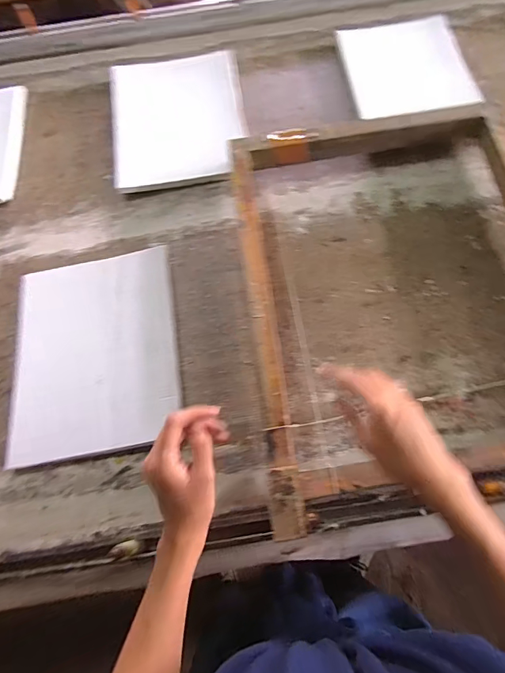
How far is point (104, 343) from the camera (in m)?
0.532
